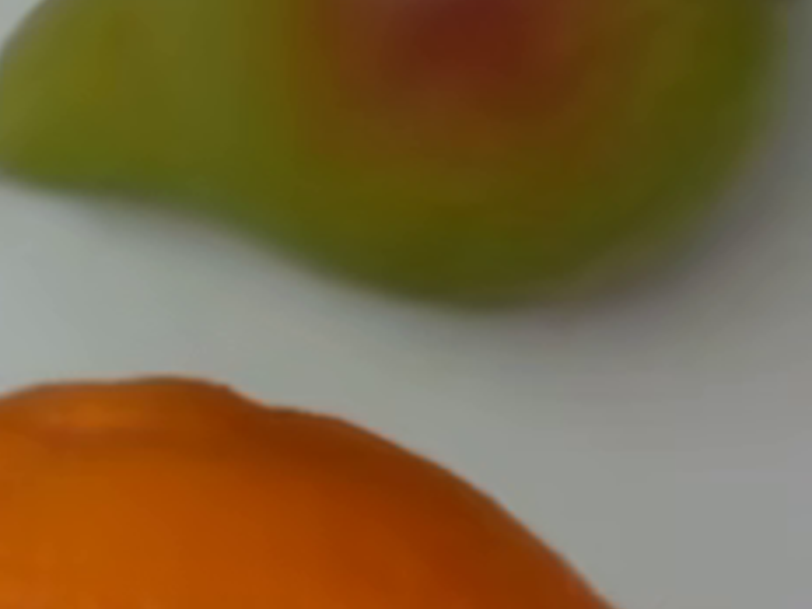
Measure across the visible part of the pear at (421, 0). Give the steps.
Real size: about 8.2 cm
Endpoints: (43, 0), (775, 0)
Apparent size = 775 - 43 = 732 px
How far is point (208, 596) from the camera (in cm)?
9.7
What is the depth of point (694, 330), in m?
0.262
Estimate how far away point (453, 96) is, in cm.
21.1
